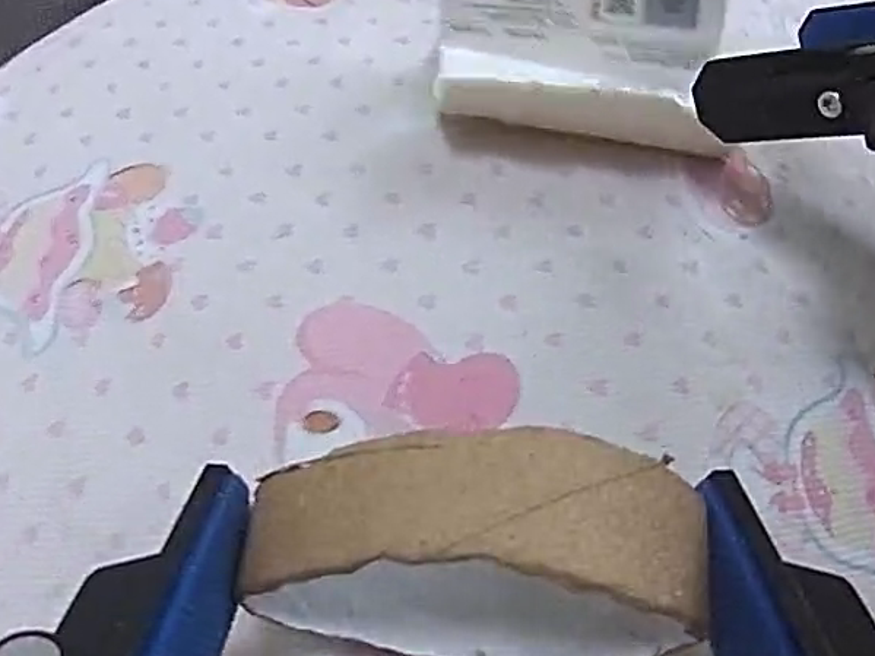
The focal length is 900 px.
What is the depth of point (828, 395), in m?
0.170
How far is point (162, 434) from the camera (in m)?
0.157
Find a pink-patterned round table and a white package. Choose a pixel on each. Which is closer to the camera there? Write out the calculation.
Pink-patterned round table: at (212, 342), depth ≈ 17.2 cm
White package: at (576, 18), depth ≈ 22.5 cm
Compare the depths: 17.2 < 22.5
Closer: pink-patterned round table
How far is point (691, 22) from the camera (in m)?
0.222
